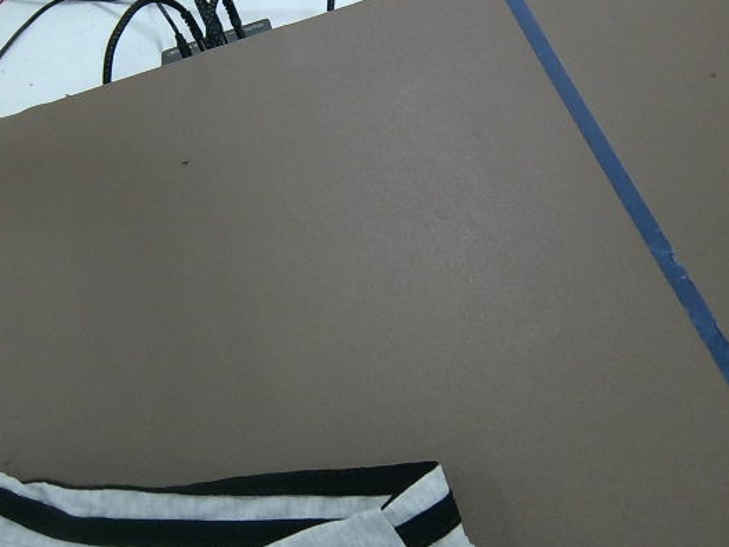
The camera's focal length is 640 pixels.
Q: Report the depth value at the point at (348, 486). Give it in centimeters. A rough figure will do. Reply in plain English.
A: The range from the camera to the point at (348, 486) is 28 cm.
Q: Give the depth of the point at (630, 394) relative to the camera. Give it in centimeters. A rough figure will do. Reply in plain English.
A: The camera is separated from the point at (630, 394) by 28 cm.
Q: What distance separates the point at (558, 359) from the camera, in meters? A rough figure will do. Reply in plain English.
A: Seen from the camera, the point at (558, 359) lies at a depth of 0.29 m.
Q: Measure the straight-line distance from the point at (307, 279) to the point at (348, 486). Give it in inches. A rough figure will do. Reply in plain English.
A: Taking depth into account, the point at (307, 279) and the point at (348, 486) are 4 in apart.
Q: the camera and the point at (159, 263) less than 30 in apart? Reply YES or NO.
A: YES.
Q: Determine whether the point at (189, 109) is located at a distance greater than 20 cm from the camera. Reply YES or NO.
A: YES.
